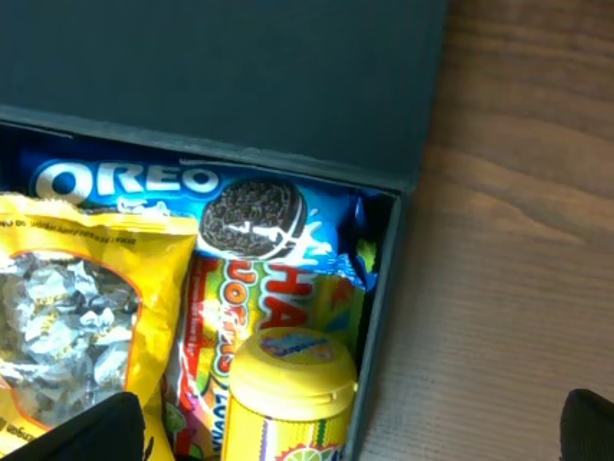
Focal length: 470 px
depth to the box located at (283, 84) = 6 in
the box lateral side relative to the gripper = Left
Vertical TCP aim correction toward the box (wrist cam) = Up
